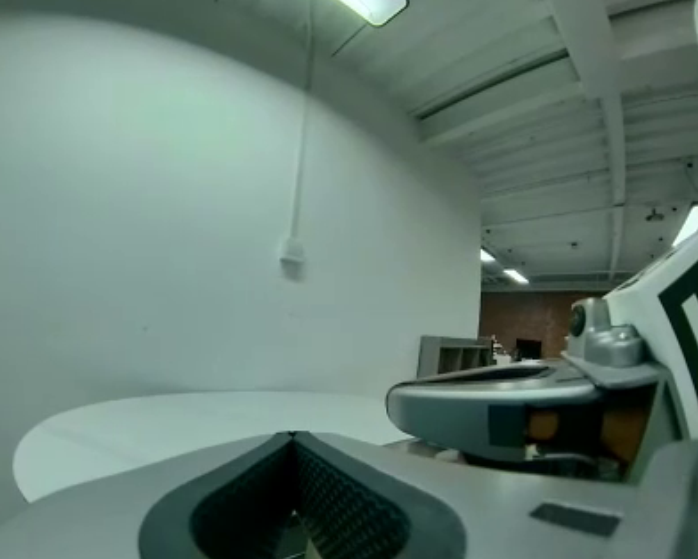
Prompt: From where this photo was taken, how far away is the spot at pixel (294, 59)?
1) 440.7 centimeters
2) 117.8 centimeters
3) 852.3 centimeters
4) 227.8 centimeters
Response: 2

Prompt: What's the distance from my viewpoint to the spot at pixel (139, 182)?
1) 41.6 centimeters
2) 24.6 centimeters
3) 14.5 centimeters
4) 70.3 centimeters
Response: 4

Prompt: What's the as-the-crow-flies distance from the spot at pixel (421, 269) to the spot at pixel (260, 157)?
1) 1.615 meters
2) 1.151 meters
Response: 2

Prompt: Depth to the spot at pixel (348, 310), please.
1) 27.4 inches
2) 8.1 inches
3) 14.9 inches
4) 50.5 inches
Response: 4

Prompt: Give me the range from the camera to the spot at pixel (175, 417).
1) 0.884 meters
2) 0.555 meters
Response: 2

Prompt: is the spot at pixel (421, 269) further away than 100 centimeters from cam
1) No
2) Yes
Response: 2

